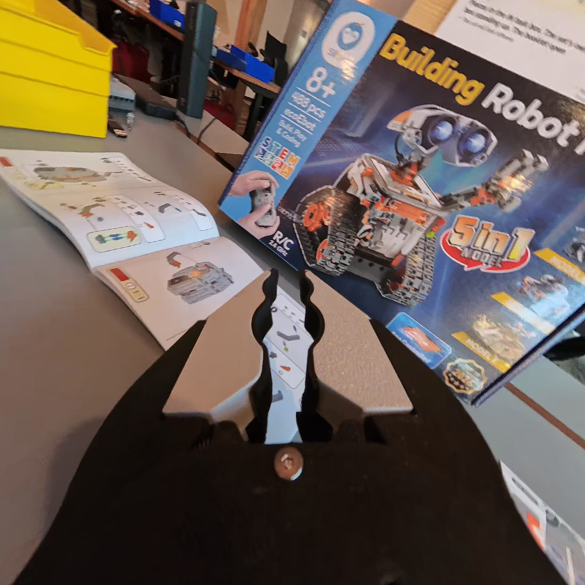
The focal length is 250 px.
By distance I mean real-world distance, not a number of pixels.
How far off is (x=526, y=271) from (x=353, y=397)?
209 mm

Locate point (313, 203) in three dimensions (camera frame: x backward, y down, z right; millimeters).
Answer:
(-240, -87, 20)

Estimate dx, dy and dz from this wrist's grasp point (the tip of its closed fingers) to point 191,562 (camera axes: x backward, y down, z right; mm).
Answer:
(114, 56, -14)

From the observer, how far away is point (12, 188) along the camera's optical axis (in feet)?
0.67

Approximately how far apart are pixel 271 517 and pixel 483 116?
27.6 centimetres

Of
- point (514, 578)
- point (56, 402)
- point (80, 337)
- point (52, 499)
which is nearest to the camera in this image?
point (514, 578)

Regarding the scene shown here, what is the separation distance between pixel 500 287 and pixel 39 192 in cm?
38.5

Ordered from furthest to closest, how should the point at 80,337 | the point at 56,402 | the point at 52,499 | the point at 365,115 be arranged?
the point at 365,115, the point at 80,337, the point at 56,402, the point at 52,499

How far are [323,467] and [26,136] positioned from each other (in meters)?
0.41

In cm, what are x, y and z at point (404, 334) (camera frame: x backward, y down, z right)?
(-22.2, 3.8, 10.1)

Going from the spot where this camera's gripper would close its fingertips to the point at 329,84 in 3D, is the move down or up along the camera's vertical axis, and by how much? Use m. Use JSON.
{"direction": "up", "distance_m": 0.179}

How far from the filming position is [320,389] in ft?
0.23

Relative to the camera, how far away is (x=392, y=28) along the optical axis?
208 mm

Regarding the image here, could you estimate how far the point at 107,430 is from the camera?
60mm

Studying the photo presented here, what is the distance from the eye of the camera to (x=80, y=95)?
279mm

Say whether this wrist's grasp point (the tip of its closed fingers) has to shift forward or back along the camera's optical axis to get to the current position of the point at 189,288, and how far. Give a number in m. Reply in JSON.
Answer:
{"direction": "forward", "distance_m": 0.045}

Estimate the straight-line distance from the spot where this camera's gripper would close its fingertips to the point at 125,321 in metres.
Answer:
0.12

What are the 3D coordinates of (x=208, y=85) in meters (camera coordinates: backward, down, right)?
(-2.852, -2.410, -0.979)

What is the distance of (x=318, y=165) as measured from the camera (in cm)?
23.5

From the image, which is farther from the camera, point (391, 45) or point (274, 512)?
point (391, 45)

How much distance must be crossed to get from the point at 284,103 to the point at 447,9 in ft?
0.66

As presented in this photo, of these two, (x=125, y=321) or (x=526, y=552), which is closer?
(x=526, y=552)

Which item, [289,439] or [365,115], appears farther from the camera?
[365,115]

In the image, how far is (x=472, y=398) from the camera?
209 millimetres

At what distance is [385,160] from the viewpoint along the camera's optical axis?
215 mm

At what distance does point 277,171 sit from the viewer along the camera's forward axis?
0.25 metres

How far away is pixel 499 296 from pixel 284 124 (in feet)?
0.81
